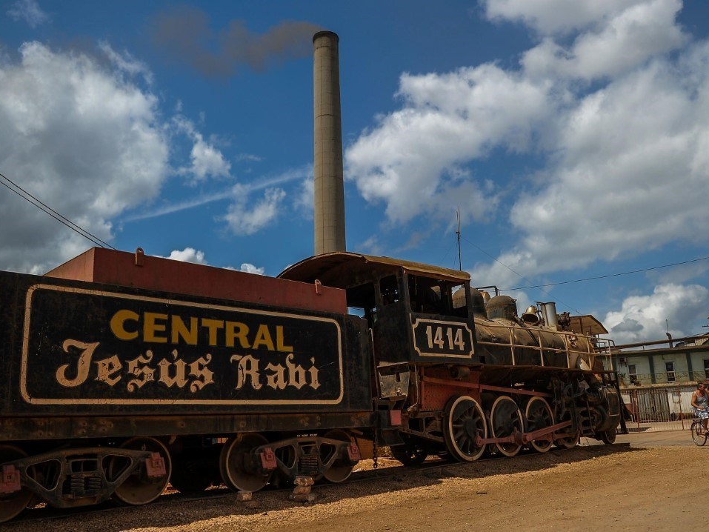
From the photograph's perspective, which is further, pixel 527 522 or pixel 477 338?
pixel 477 338

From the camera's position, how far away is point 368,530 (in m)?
6.59

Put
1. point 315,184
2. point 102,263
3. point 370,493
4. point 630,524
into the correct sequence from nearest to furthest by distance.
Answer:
1. point 630,524
2. point 102,263
3. point 370,493
4. point 315,184

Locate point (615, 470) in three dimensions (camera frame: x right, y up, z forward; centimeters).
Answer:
(427, -336, 1070)

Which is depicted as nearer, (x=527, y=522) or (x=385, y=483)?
(x=527, y=522)

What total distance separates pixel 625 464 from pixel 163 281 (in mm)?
8606

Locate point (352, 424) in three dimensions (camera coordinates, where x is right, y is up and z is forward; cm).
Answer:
(-3, -237, 978)

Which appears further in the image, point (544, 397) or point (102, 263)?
point (544, 397)

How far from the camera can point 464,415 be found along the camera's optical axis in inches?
474

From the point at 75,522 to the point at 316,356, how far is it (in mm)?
3769

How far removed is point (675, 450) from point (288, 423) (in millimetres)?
8837

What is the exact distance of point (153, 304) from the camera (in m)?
7.71

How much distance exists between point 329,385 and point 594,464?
5.61 metres

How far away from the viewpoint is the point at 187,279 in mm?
8166

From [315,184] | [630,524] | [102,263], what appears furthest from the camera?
[315,184]

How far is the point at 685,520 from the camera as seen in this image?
6.22 meters

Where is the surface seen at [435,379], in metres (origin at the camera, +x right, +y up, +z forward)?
(1.41, -1.99, 11.46)

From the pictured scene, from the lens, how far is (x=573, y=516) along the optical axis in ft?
22.5

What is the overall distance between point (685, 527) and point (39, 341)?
255 inches

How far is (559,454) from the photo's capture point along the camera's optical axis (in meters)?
13.6

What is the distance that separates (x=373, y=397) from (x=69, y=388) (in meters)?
4.94

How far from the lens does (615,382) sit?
16.7m

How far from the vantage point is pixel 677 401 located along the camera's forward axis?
130 ft
